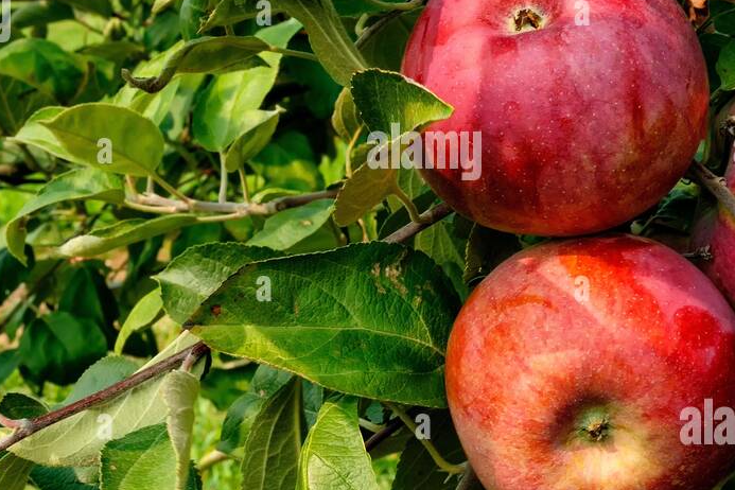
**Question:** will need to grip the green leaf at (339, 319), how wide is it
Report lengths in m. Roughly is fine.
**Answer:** Maybe 0.04 metres.

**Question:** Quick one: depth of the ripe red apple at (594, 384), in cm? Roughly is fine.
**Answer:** About 48 centimetres.

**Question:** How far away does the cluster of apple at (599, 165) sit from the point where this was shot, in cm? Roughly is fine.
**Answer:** 47 centimetres, roughly.

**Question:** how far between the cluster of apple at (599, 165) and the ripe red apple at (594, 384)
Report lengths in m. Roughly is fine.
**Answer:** Approximately 0.06 metres.

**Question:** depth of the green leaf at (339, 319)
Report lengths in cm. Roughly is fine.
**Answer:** The green leaf at (339, 319) sits about 49 centimetres away.

